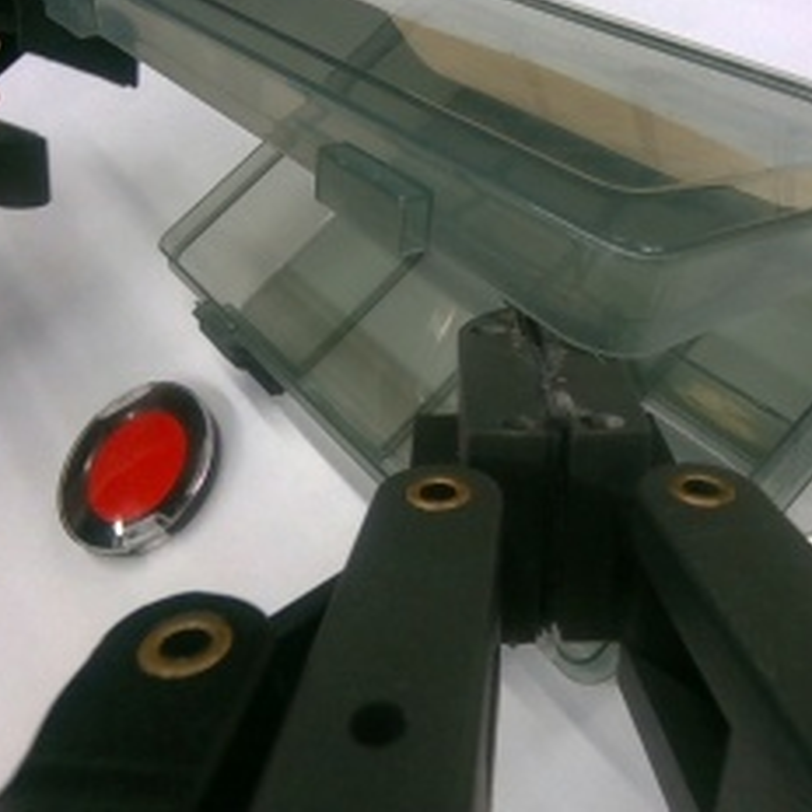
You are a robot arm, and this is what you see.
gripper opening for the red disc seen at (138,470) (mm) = 40
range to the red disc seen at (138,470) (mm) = 253
